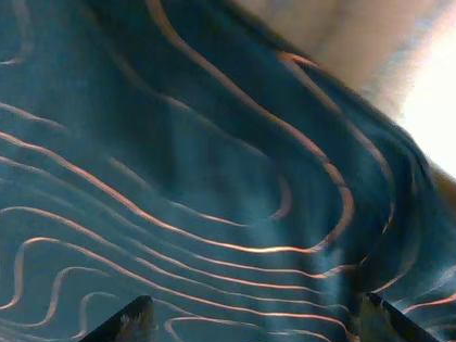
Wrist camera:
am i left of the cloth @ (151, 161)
no

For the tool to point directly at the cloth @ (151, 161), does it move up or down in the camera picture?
up

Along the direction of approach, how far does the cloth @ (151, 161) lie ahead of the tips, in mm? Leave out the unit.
33

